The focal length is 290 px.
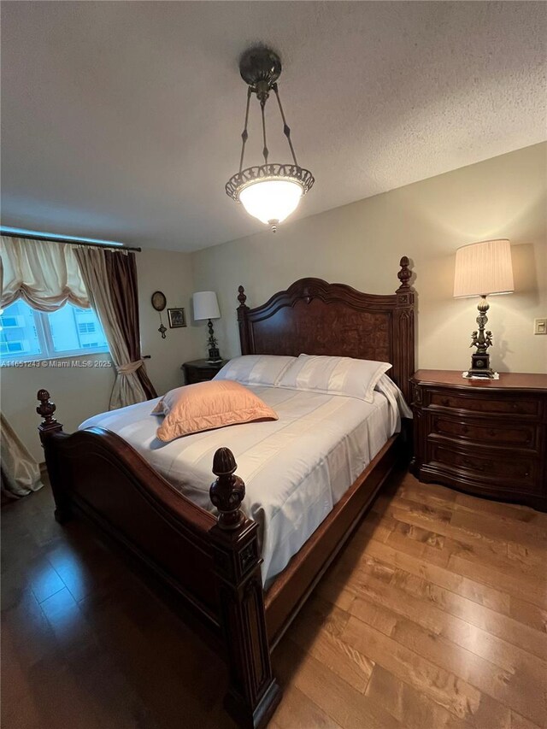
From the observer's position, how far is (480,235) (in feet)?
7.00

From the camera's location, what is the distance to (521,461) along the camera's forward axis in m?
1.87

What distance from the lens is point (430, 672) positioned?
1.09 metres

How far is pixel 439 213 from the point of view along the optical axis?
227 centimetres

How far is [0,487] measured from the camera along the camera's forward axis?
2.42 metres

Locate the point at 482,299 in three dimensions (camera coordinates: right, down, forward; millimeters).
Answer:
(1484, -461, 2078)

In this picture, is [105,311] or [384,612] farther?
[105,311]

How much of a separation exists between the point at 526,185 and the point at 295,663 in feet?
9.75

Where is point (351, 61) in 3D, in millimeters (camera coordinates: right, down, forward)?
(312, -1205, 1166)

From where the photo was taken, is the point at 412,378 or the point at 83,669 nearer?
the point at 83,669

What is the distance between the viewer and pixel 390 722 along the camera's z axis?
3.18 feet

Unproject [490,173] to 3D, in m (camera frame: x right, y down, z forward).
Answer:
(1.52, -1.33, 2.05)

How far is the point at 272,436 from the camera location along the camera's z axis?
1.51 m

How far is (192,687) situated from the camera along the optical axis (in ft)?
3.64

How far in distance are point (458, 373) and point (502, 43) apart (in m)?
1.82

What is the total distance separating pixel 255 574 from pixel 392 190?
280cm

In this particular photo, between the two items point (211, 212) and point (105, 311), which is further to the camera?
point (105, 311)

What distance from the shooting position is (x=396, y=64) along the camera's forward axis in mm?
1193

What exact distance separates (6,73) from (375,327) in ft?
8.38

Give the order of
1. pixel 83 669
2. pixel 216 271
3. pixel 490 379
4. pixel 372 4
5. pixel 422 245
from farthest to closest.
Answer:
pixel 216 271, pixel 422 245, pixel 490 379, pixel 83 669, pixel 372 4

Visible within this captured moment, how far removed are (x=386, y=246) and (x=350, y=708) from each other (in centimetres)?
278

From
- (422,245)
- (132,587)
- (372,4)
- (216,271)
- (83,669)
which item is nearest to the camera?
(372,4)

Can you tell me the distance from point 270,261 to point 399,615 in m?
3.06
